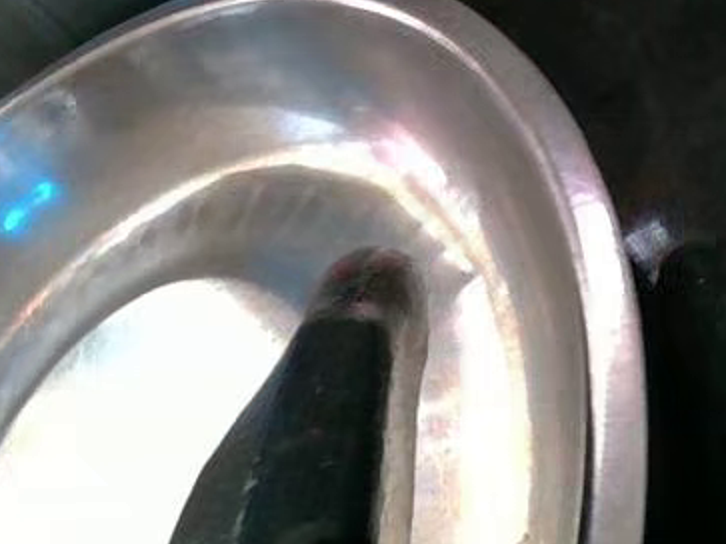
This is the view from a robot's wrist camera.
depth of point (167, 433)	6.2 in.
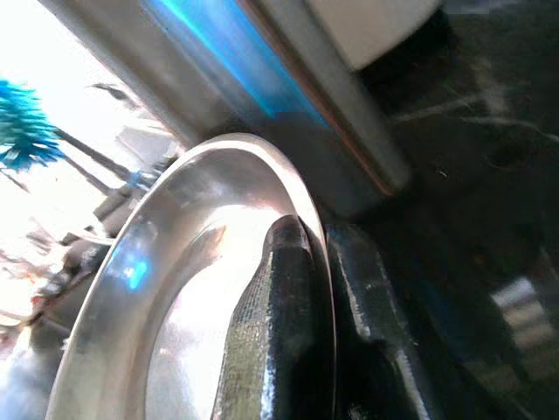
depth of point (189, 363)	6.7 in.
